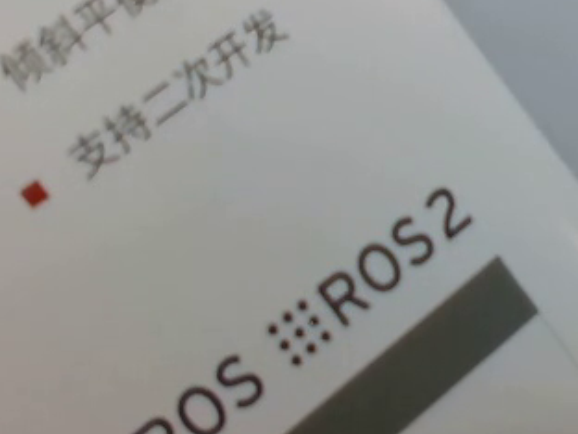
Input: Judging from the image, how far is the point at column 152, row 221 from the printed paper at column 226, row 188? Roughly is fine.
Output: 8 millimeters
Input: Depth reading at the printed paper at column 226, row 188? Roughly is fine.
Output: 112 millimeters
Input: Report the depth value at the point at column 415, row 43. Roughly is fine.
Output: 117 millimeters
